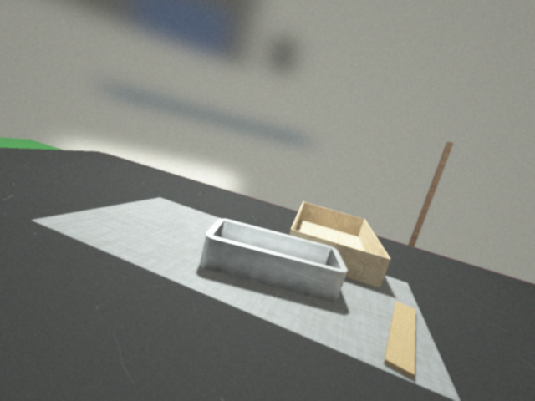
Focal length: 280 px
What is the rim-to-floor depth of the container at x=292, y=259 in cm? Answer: about 2.9 cm
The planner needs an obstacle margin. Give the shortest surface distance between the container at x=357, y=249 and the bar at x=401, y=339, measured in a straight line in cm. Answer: about 3.7 cm
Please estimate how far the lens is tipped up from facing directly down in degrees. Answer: about 79°
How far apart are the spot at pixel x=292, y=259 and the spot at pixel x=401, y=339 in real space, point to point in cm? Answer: about 12.3 cm
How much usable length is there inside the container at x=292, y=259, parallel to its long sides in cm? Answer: about 14.5 cm
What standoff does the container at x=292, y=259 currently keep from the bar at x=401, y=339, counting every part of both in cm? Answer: about 5.7 cm
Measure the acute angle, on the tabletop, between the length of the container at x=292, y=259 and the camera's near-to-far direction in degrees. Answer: about 90°
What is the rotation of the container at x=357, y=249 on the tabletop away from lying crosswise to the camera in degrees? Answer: about 79°
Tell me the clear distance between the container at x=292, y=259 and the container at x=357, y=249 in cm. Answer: about 0.5 cm
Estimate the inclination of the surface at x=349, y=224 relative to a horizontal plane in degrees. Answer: about 90°
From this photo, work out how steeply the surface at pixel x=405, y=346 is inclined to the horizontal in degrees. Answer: about 0°
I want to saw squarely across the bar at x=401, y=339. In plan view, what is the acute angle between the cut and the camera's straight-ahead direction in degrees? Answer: about 61°
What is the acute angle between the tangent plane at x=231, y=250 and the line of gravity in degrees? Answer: about 0°
